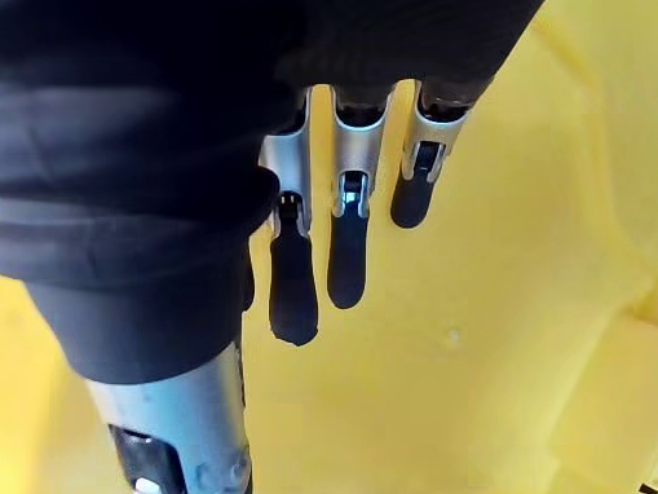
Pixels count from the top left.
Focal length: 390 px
Q1. In three-dimensional space, how far apart are the spot at pixel (x=166, y=411) and the spot at pixel (x=409, y=197), in cm? Number only.
A1. 10.9

Q2. How far is the spot at pixel (x=166, y=411) from where the picture was taken, in cm? Number only.
A2. 5.8

Q3. The spot at pixel (x=422, y=157) — depth, in cm? Number only.
A3. 13.0

